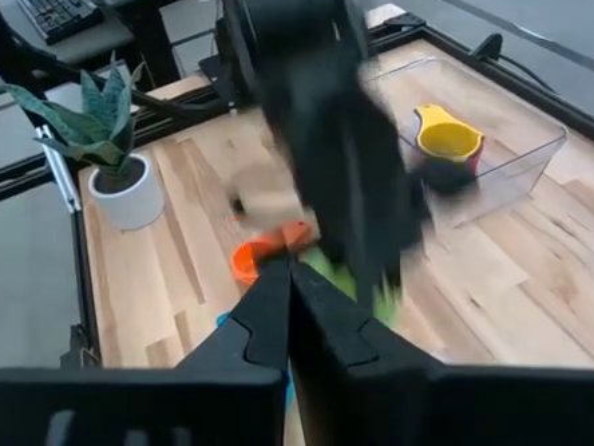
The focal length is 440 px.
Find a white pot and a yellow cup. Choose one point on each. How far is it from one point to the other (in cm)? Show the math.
White pot: at (134, 205), depth ≈ 63.5 cm
Yellow cup: at (448, 139), depth ≈ 58.3 cm
Difference across the image ≈ 44.4 cm
Depth difference = 63.5 - 58.3 = 5.2 cm
Total distance = √(difference across the image² + depth difference²) = √(44.4² + 5.2²) = 44.7 cm
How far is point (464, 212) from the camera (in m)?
0.567
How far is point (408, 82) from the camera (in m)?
0.786
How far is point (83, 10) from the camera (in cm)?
110.6
